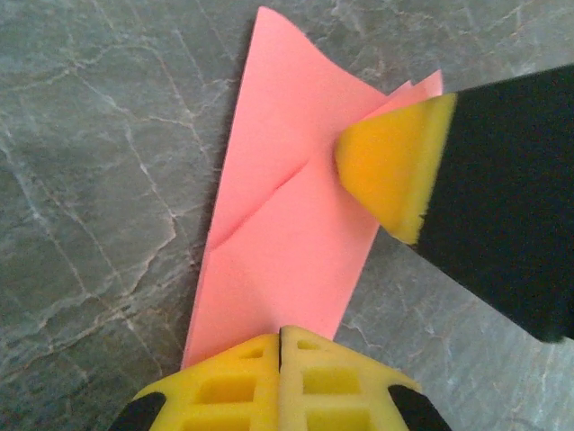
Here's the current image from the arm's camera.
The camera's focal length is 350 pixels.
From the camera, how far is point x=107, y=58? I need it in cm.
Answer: 7.1 cm.
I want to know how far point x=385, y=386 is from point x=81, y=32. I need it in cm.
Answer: 8.8 cm.
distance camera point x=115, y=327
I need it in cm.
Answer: 7.4 cm.
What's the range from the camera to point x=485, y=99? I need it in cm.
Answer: 7.1 cm.
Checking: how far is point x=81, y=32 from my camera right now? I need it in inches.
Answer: 2.7 in.
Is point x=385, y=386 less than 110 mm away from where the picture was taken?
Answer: Yes.
